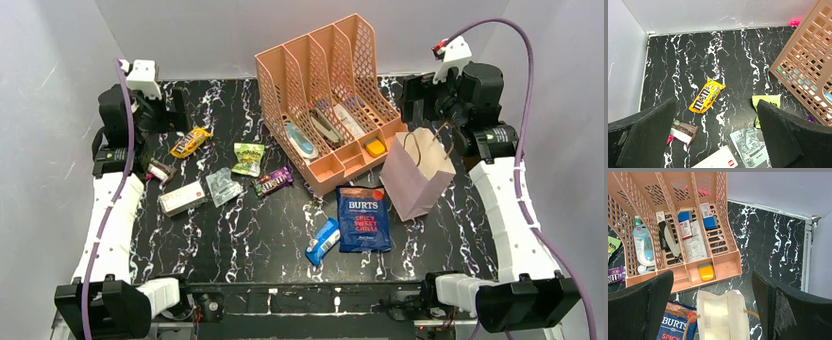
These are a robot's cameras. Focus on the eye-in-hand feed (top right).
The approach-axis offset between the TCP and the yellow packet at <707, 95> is 16 cm.
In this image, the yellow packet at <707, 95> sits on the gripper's left.
